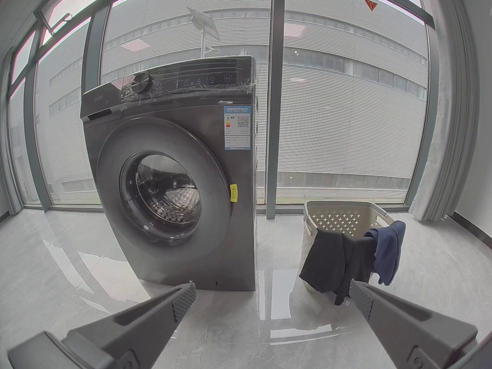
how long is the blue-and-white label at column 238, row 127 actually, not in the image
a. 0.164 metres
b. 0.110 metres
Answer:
b. 0.110 metres
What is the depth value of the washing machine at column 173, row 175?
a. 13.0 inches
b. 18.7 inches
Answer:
b. 18.7 inches
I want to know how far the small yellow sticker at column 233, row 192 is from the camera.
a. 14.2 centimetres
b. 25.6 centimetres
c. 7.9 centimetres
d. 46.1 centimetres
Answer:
d. 46.1 centimetres
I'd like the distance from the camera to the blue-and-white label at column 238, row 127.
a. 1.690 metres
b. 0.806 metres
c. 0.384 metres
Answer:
c. 0.384 metres
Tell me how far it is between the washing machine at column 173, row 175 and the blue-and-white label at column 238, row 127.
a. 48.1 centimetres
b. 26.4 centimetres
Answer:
b. 26.4 centimetres
